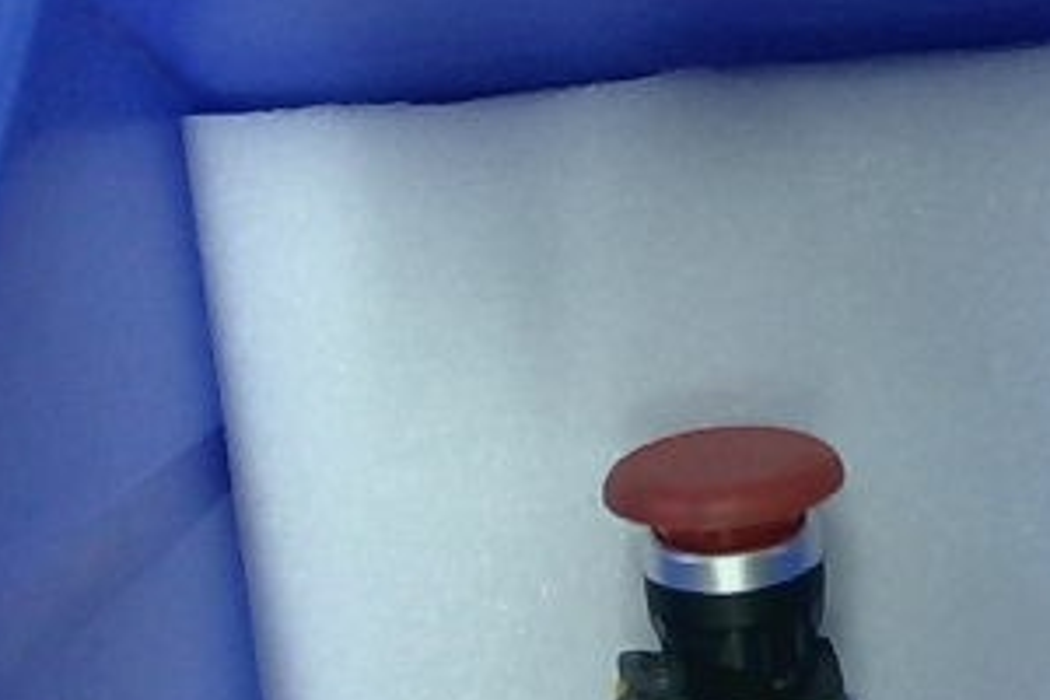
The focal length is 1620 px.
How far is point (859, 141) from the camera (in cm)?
27.1
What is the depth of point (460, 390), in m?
0.277
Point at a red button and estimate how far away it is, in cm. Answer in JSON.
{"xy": [740, 484], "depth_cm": 24.8}
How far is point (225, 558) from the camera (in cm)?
27.4
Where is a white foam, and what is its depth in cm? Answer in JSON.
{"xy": [939, 264], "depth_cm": 27.5}
